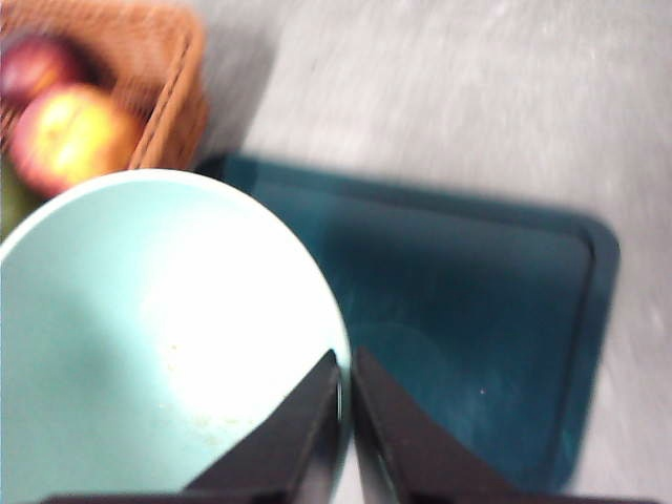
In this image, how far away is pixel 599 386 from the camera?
24.2 cm

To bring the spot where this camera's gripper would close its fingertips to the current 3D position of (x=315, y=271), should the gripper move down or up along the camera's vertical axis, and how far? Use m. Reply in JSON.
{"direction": "up", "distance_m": 0.025}

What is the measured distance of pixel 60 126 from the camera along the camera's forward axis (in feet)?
0.890

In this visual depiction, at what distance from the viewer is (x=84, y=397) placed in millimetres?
166

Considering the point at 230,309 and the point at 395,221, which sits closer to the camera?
the point at 230,309

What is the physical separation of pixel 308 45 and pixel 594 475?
0.314m

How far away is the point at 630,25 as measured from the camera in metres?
0.284

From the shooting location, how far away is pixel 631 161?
0.867ft

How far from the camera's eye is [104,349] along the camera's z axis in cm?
17.3

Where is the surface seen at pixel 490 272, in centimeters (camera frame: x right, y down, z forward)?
(8.2, 1.2, 26.6)

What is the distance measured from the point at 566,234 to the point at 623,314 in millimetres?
50

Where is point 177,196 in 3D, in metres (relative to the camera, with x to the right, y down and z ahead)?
(-0.050, -0.016, 0.142)

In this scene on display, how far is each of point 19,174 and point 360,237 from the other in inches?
8.42

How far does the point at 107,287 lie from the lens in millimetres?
168

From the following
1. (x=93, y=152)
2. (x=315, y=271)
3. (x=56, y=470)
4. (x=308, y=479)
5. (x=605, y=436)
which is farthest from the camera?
(x=93, y=152)

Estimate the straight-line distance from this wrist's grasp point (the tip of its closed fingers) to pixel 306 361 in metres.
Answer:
0.046

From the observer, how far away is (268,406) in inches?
6.81

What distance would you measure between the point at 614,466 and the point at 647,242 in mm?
116

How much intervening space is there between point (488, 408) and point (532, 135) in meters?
0.159

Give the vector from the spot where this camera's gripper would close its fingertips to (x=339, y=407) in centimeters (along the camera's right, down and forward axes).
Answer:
(-0.2, 0.6, -1.7)

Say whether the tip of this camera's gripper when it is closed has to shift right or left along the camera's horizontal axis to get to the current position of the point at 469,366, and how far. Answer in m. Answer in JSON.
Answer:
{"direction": "right", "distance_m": 0.067}

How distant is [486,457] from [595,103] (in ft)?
0.683

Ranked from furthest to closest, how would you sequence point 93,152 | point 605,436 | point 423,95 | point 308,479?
point 423,95 → point 93,152 → point 605,436 → point 308,479

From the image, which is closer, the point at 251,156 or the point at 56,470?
the point at 56,470

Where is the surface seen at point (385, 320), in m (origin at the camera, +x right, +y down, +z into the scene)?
(0.024, 0.041, 0.274)

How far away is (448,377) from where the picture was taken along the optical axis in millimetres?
258

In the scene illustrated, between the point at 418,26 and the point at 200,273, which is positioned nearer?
the point at 200,273
